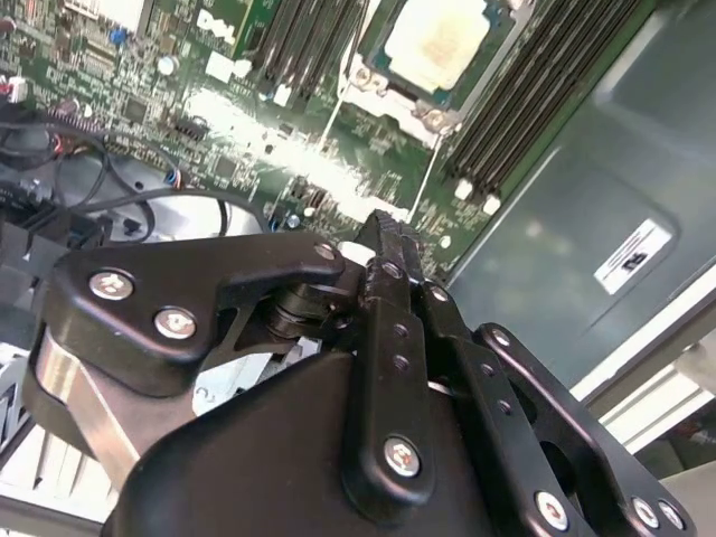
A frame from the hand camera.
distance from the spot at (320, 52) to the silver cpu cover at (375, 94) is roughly 36 millimeters
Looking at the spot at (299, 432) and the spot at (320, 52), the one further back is the spot at (320, 52).
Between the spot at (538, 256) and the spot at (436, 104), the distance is 99 millimeters.
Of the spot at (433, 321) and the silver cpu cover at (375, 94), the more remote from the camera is the silver cpu cover at (375, 94).
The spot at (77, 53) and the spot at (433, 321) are 248 millimeters apart.
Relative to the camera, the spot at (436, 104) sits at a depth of 245 millimeters.
